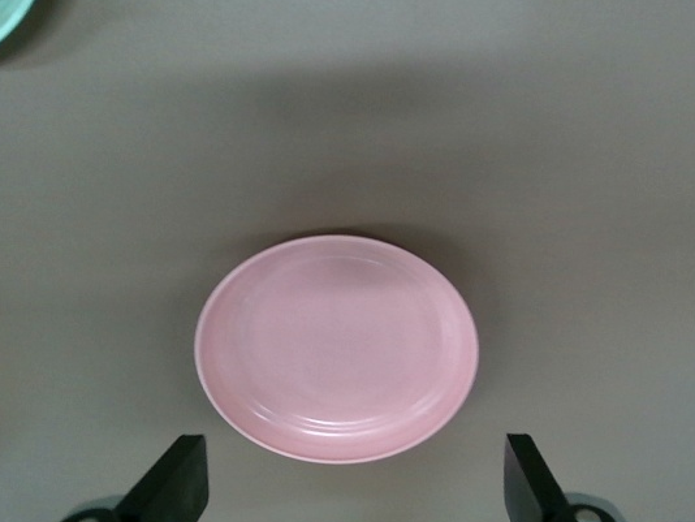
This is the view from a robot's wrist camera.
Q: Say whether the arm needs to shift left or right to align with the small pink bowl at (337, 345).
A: To line up with the small pink bowl at (337, 345), the gripper must shift left.
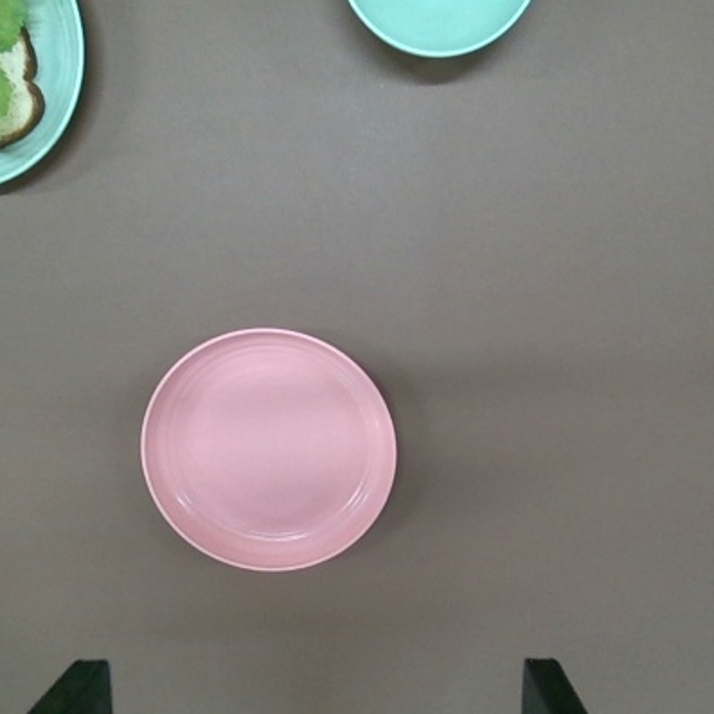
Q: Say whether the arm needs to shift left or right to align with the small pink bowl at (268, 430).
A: To line up with the small pink bowl at (268, 430), the gripper must shift left.
